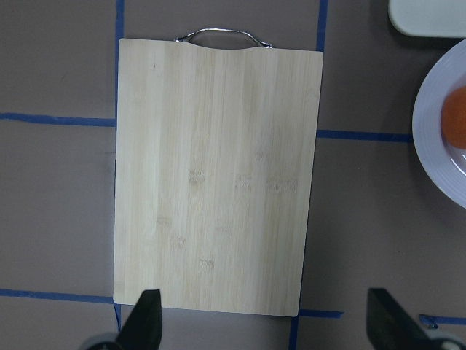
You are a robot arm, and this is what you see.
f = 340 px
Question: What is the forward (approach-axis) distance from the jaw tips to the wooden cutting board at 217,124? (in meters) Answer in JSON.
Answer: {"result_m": 0.262}

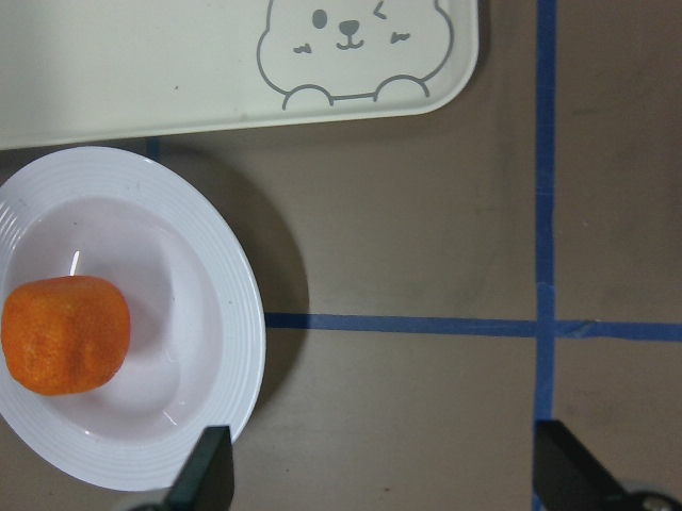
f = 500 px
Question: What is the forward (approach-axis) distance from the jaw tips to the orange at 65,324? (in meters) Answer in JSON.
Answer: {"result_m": 0.121}

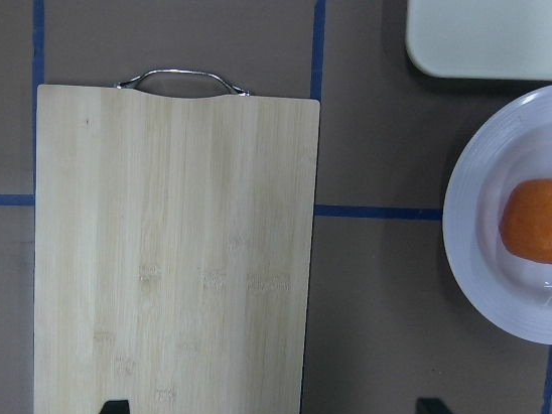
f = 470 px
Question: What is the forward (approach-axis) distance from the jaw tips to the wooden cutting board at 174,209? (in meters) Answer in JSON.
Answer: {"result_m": 0.258}

